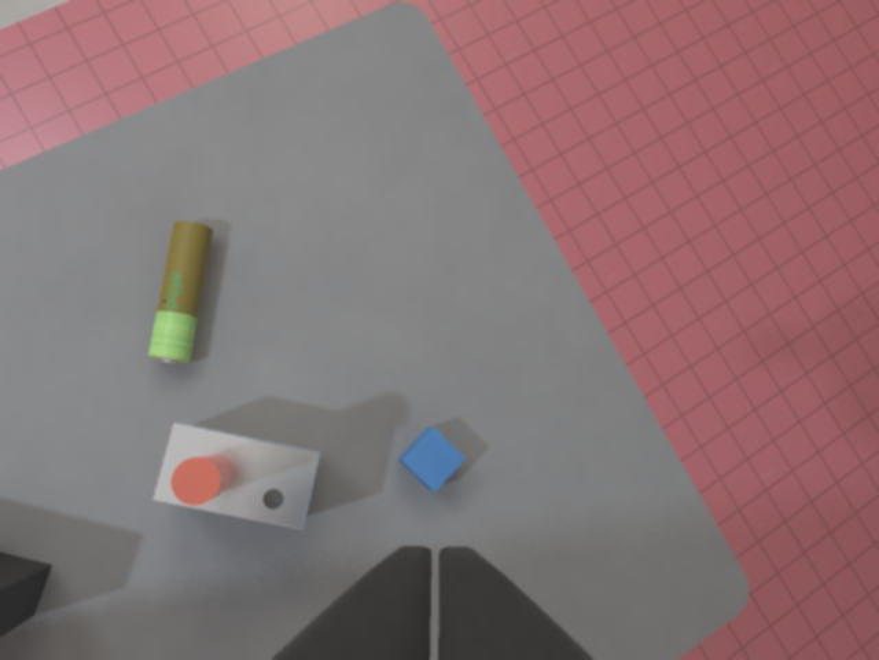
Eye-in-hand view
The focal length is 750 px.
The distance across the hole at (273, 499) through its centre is 8mm.
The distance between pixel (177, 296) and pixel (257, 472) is 95mm.
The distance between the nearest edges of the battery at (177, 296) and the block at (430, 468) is 109mm.
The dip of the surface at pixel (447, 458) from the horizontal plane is 0°.
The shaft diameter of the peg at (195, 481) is 16mm.
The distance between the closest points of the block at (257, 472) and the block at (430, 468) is 38mm.
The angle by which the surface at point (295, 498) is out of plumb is 90°.
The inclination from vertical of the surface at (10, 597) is 0°.
